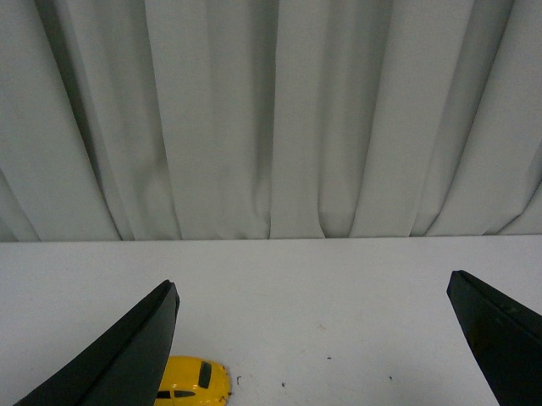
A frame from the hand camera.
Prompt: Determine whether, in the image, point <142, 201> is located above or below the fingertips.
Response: Above

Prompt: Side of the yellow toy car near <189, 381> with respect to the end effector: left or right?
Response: Left

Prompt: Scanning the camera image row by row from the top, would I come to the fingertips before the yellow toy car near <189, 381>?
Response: Yes

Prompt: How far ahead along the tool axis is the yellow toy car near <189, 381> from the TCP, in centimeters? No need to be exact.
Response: Around 12 cm

